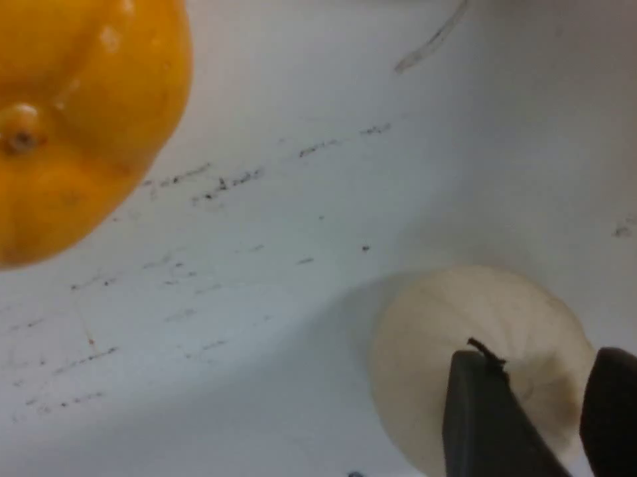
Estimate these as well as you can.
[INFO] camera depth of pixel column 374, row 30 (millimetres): 148
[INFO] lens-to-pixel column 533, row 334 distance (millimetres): 129
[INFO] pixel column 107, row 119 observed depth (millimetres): 99
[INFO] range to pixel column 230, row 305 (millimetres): 156
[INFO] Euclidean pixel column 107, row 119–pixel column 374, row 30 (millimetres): 76
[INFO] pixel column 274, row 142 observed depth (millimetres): 151
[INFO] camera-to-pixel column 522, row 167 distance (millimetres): 155
